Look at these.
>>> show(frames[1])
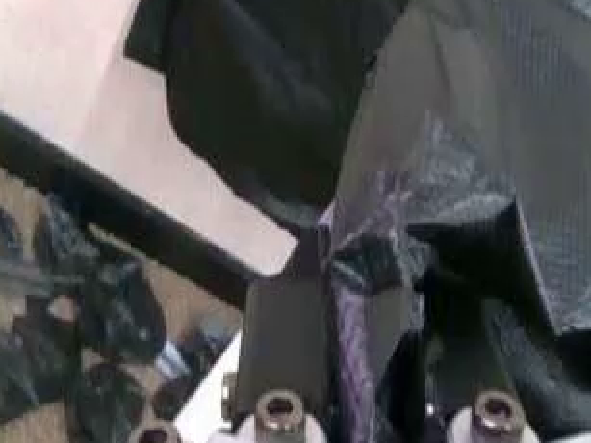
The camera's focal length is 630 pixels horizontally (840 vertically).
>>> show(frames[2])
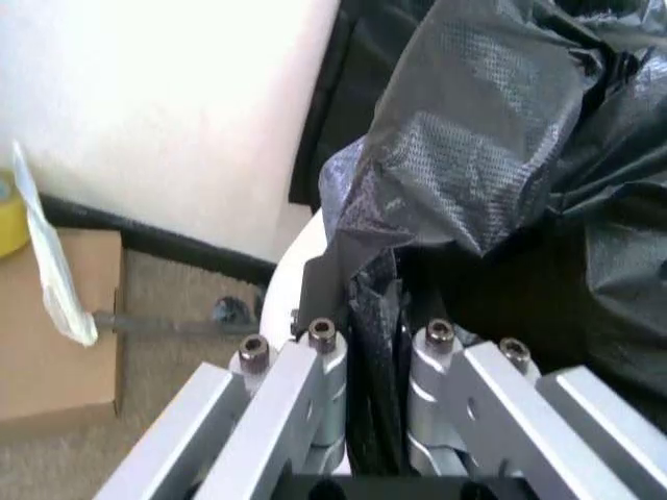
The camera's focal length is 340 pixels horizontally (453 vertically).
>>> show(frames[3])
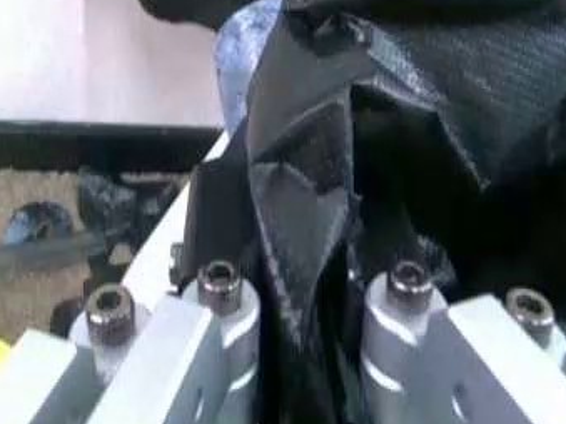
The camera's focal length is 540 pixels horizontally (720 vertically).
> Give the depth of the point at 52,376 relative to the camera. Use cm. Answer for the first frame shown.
53.2
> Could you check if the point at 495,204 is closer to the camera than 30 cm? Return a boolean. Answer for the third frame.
True
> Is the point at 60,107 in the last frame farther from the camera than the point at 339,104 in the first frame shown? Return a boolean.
True
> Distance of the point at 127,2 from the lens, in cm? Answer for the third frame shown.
44.3
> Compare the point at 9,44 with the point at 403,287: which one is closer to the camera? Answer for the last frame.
point at 403,287
